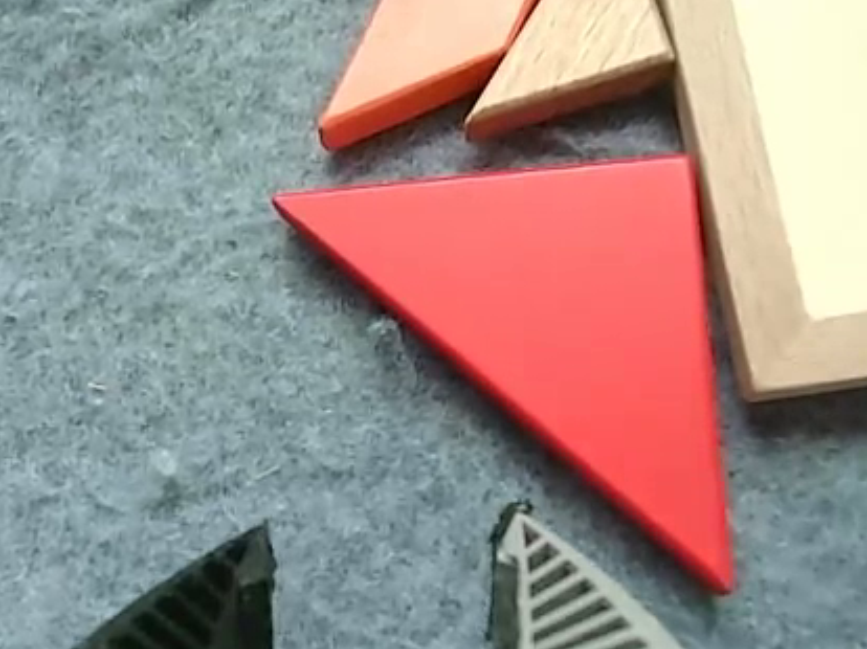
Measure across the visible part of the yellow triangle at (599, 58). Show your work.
Real span ≈ 2.2 cm
Opposite edges: (530, 15), (646, 87)
Span in the image = √((646 − 530)² + (87 − 15)²) = 137 px
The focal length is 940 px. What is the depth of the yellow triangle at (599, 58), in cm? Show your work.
Depth = focal length × real span / span in the image = 940 × 2.2 / 137 = 15.1 cm
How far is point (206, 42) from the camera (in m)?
0.180
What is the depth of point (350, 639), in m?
0.153
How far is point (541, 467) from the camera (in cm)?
15.2
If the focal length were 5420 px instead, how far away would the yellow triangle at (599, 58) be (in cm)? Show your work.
Depth = focal length × real span / span in the image = 5420 × 2.2 / 137 = 87.0 cm
